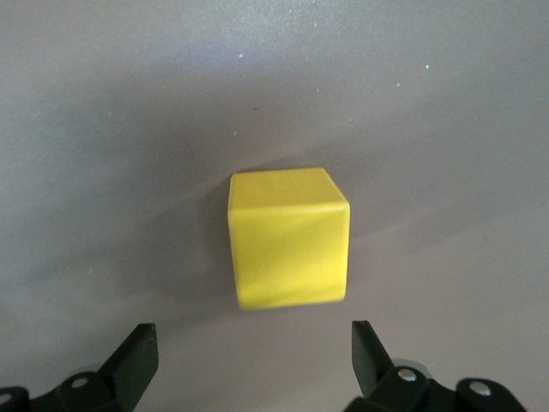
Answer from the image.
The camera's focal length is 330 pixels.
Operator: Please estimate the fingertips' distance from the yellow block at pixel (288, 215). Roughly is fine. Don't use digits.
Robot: Sixty-three millimetres
